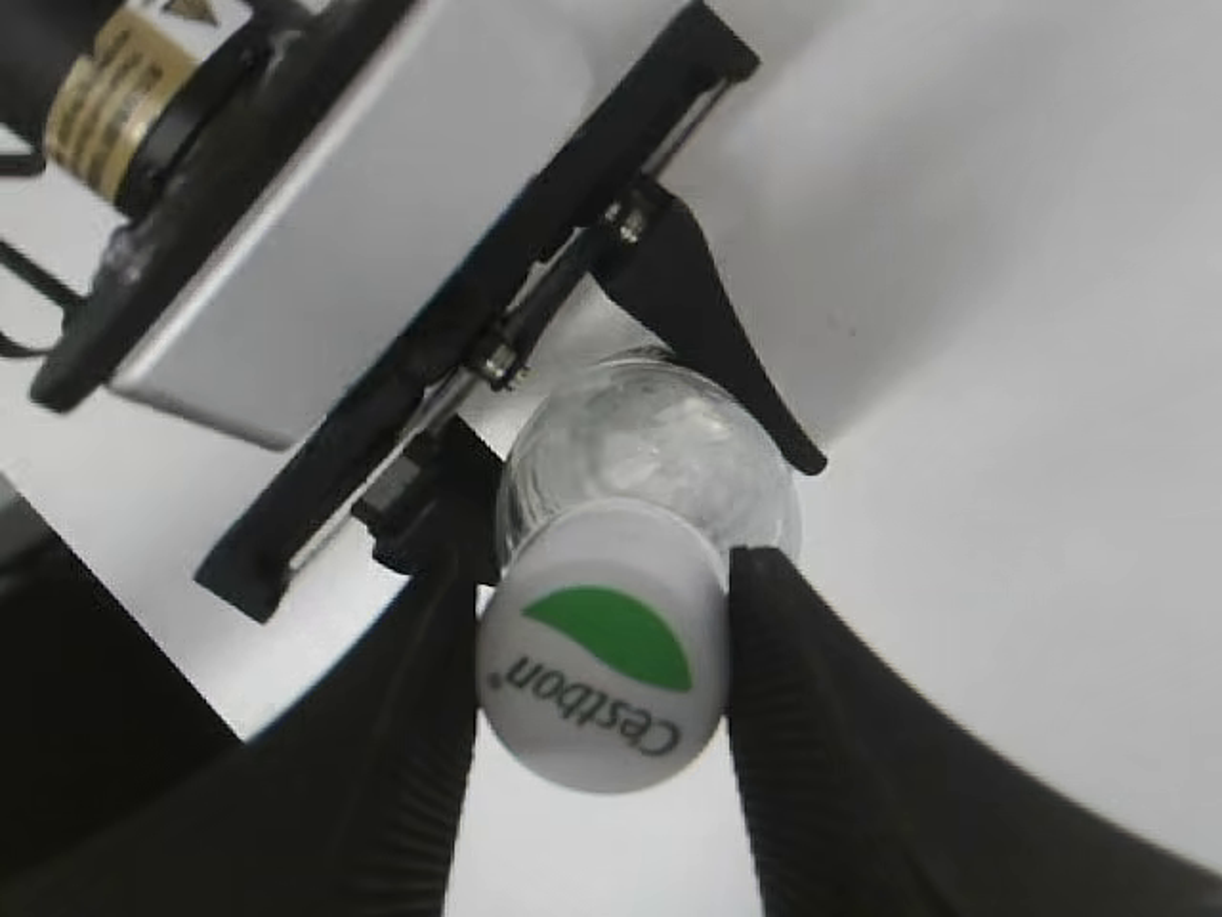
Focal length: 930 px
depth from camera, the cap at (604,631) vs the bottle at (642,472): closer
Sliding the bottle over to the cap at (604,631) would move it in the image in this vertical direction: down.
